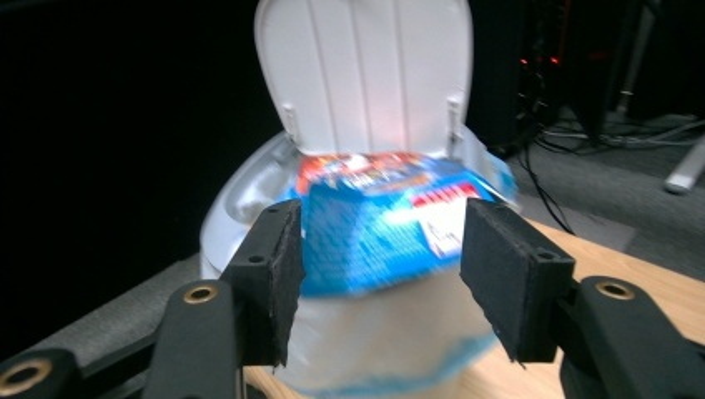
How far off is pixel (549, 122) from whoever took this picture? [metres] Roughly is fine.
Pixel (549, 122) is at a depth of 1.91 m.
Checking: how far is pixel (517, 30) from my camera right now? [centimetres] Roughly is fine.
Seen from the camera, pixel (517, 30) lies at a depth of 144 cm.
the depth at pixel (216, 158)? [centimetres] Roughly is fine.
The depth of pixel (216, 158) is 135 cm.
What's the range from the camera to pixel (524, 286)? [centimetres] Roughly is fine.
The estimated depth of pixel (524, 286) from the camera is 7 cm.
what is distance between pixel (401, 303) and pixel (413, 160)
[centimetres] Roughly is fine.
The direct distance between pixel (401, 303) and pixel (413, 160) works out to 13 cm.
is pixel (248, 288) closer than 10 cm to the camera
Yes.
